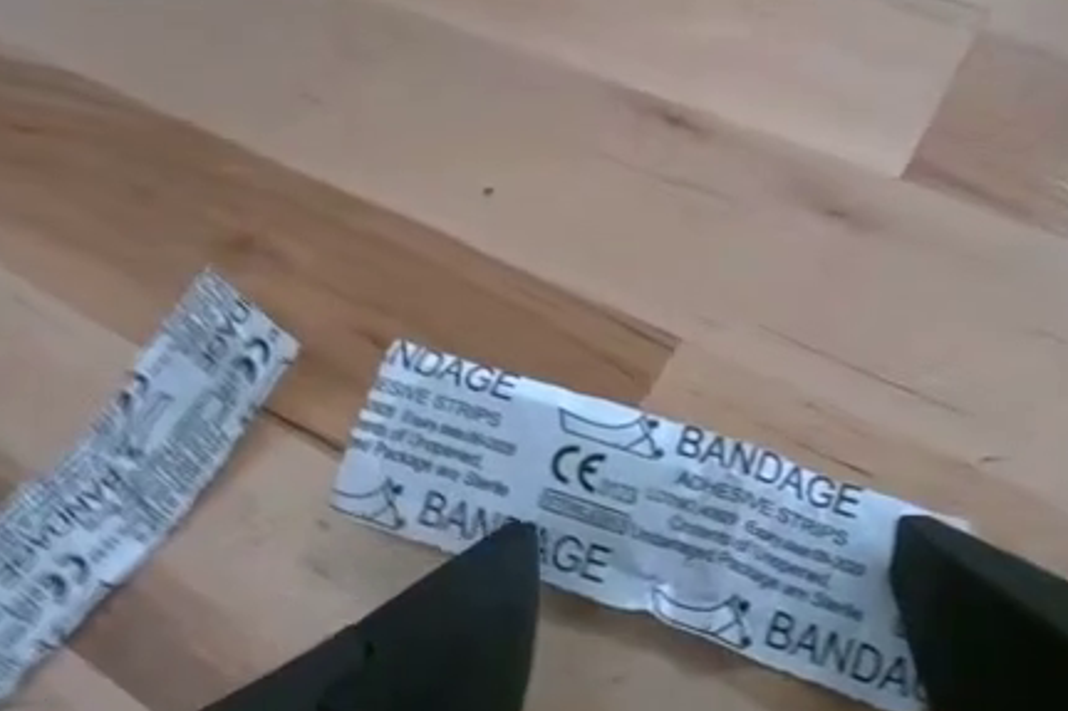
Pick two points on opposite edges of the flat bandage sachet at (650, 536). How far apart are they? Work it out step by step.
Actual size ≈ 2.8 cm
Opposite edges: (624, 609), (690, 427)
Apparent size = √((690 − 624)² + (609 − 427)²) = 194 px
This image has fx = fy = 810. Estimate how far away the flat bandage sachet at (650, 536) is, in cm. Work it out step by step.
Distance from the camera = focal length × actual size ÷ apparent size = 810 × 2.8 ÷ 194 = 11.7 cm
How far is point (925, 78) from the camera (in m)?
0.141
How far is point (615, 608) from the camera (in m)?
0.112
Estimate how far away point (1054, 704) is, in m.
0.072
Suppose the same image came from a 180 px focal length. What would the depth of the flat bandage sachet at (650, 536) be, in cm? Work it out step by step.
Distance from the camera = focal length × actual size ÷ apparent size = 180 × 2.8 ÷ 194 = 2.6 cm
